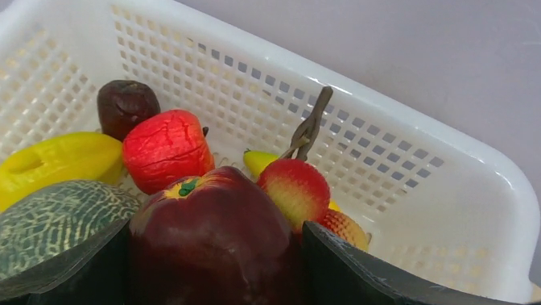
Operator: If the gripper ignored the item closer to the image's top edge, which of the yellow fruit at column 57, row 162 or the netted melon would it pick?
Robot: the netted melon
Operator: If the netted melon is struck on the side facing away from the dark red apple, which way does it get knocked from the camera's view, left or right?
Robot: right
Operator: Coming at the netted melon from the side opposite the gripper: is that from the left or right in the image?
Robot: left
Operator: Would the netted melon take up more of the picture if it were relocated to the yellow fruit at column 57, row 162's position?
Robot: no
Operator: In a top-to-bottom list of what's in the photo, would the dark red apple be placed after the yellow fruit at column 57, row 162?
Robot: yes
Operator: Is the dark red apple's pixel column index in the image higher than the yellow fruit at column 57, row 162's?
Robot: yes
